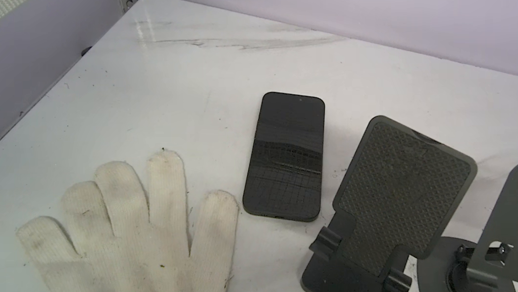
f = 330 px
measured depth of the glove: 10 in.
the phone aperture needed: 3 in.
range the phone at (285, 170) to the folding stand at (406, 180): 6 in.
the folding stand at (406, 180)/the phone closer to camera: The folding stand.
